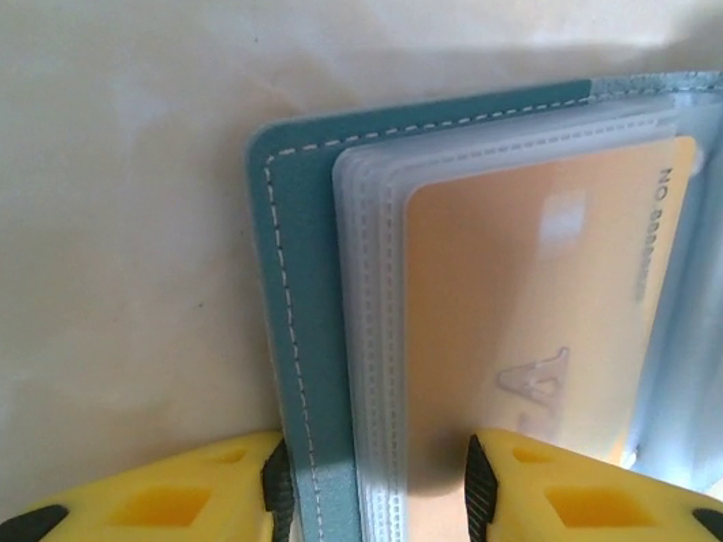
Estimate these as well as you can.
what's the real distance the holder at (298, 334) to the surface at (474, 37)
~2.0 inches

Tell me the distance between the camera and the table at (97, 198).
~2.6 inches

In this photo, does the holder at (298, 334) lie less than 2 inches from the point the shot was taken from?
no

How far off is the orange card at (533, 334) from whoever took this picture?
~3.5 inches

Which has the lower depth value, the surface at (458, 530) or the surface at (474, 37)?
the surface at (474, 37)

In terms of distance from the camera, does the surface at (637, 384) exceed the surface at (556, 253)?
yes

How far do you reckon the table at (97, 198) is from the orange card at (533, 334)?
~2.7 inches

